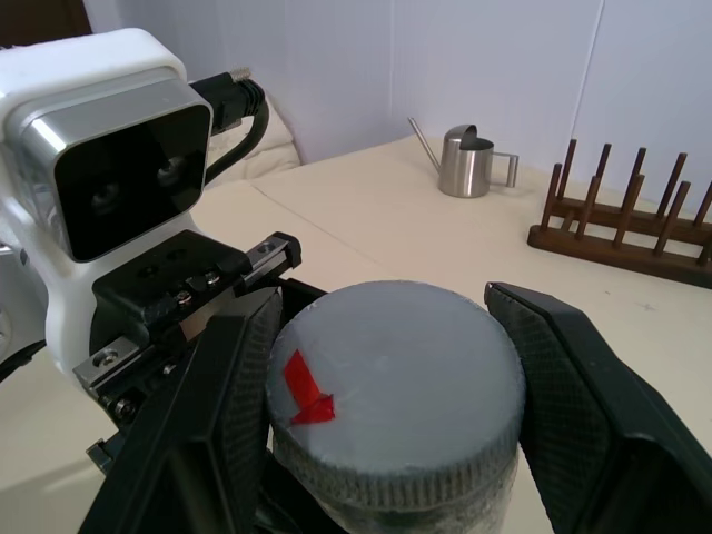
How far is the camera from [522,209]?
59.3cm

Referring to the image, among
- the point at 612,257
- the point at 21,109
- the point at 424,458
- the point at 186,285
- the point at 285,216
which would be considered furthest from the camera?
the point at 285,216

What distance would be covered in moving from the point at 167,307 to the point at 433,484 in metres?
0.083

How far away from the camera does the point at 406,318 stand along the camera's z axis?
0.089 m

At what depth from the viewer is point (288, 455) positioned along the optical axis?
0.248 ft

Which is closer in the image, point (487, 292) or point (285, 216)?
point (487, 292)

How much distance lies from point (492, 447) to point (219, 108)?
121 millimetres

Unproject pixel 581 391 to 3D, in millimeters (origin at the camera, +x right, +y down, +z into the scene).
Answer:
(34, 19, 64)

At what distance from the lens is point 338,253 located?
0.517m

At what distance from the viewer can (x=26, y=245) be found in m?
0.120

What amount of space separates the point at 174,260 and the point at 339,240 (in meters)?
0.410

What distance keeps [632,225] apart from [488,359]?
544mm

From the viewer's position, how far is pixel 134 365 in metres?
0.117

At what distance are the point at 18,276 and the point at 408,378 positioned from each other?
15.6 cm

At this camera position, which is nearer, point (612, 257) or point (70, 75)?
point (70, 75)

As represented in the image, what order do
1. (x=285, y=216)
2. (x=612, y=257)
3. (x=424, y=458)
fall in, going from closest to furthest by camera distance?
(x=424, y=458) < (x=612, y=257) < (x=285, y=216)

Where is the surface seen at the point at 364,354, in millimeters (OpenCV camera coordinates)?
(3, 17, 83)

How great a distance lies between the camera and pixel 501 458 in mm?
71

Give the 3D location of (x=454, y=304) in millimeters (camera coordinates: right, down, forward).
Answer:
(22, 9, 92)

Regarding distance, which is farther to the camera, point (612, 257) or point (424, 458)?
point (612, 257)

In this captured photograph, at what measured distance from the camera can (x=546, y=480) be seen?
73 millimetres

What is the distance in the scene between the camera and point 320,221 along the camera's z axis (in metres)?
0.586

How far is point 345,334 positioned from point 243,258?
0.061 metres
